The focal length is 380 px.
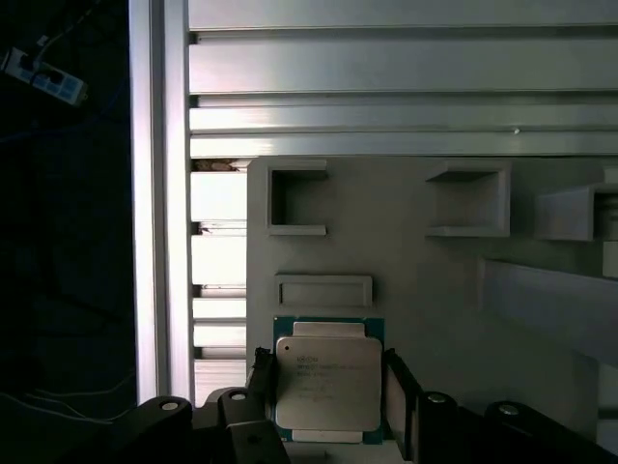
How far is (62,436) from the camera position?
1113 millimetres

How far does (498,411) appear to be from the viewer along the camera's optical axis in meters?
0.102

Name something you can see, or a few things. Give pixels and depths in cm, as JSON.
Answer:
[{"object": "cpu", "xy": [325, 381], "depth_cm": 15.1}, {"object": "grey fixture plate", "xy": [415, 289], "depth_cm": 23.2}]

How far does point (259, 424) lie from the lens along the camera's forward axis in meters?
0.093

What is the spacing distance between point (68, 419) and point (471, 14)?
1.362 meters

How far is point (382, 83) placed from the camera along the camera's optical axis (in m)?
0.234

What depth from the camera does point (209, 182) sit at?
239 mm

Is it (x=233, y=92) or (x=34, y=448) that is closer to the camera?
(x=233, y=92)

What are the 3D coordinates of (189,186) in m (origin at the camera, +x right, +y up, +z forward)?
(-0.074, 0.034, 0.242)

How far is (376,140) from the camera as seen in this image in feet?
0.775

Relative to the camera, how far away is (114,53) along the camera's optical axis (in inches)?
42.06

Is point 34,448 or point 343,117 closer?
point 343,117

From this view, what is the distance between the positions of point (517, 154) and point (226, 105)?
0.183m

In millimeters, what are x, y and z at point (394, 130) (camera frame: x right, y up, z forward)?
(54, 67, 236)

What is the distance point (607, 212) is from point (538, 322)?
0.085 m

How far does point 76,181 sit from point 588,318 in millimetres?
1211

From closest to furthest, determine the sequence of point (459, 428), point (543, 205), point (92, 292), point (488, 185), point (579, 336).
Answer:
point (459, 428) < point (579, 336) < point (488, 185) < point (543, 205) < point (92, 292)

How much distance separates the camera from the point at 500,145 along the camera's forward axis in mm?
235
